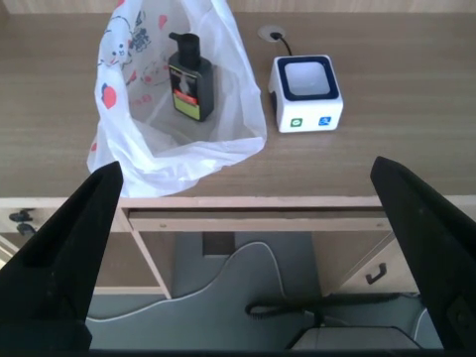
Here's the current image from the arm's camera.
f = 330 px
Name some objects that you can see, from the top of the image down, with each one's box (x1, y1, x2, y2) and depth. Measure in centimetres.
1. white plastic bag: [87, 0, 267, 197]; 37.8 cm
2. black pump bottle: [169, 33, 214, 122]; 47.2 cm

